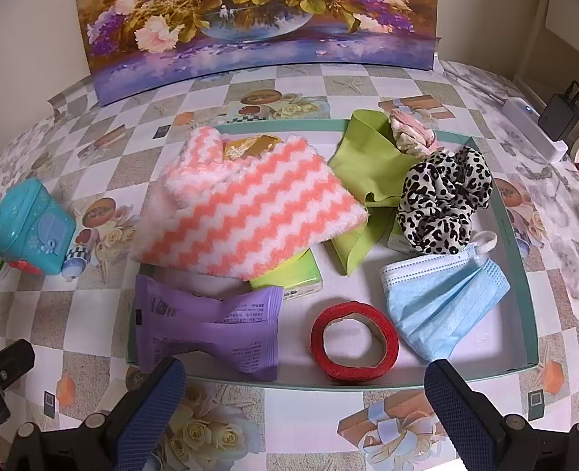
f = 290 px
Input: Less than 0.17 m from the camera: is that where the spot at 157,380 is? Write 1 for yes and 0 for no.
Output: 1
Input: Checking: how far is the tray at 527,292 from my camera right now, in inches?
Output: 6
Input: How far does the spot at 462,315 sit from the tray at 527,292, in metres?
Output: 0.07
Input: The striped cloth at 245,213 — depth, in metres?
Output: 0.18
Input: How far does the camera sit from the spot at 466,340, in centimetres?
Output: 17
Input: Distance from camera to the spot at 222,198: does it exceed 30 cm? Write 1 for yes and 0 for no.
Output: 0
